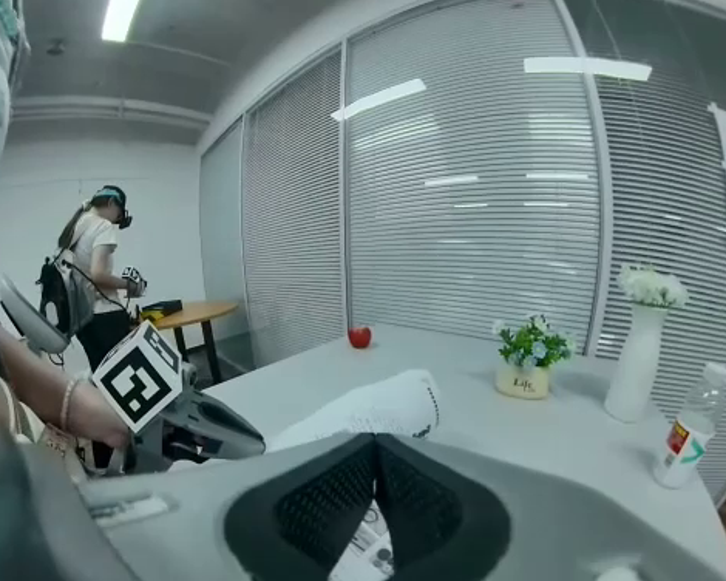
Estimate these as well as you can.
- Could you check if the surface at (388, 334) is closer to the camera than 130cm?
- yes
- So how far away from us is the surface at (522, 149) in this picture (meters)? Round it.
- ~0.71m
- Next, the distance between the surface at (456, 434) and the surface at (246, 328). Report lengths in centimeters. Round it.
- ~213cm
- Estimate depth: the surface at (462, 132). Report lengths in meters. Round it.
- ~0.84m
